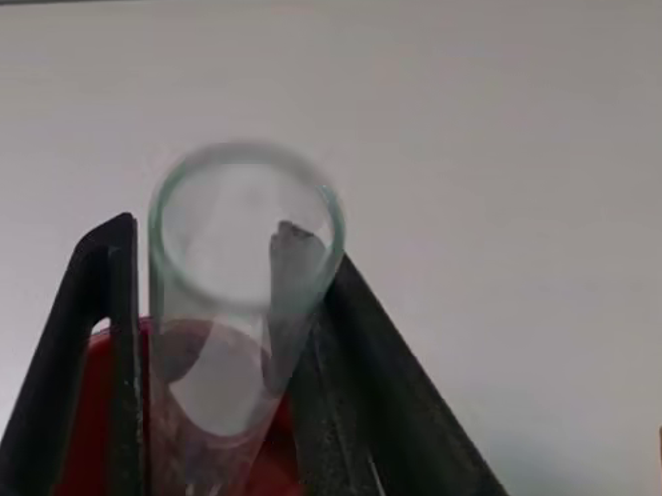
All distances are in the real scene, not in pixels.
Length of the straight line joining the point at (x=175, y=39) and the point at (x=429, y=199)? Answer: Roughly 11.8 centimetres
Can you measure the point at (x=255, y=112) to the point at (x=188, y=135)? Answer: Roughly 2.6 centimetres
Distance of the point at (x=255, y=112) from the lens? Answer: Roughly 32.9 centimetres
